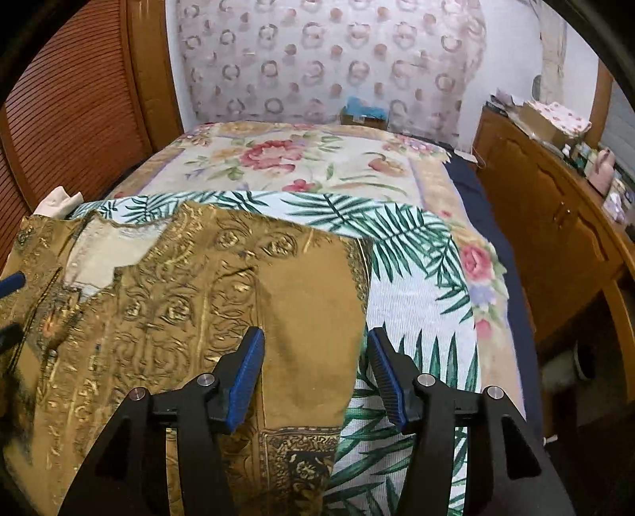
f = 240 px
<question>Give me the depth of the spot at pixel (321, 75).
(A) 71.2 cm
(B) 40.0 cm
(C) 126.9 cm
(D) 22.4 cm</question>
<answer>(C) 126.9 cm</answer>
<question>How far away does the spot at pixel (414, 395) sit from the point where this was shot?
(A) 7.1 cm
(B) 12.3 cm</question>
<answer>(A) 7.1 cm</answer>
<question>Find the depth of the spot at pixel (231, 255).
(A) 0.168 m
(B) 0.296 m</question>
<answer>(A) 0.168 m</answer>
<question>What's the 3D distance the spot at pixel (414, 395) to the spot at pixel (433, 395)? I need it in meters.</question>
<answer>0.006 m</answer>
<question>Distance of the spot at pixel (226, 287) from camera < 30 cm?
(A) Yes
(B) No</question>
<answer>(A) Yes</answer>
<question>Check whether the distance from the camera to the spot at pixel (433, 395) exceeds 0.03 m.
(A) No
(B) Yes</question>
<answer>(B) Yes</answer>
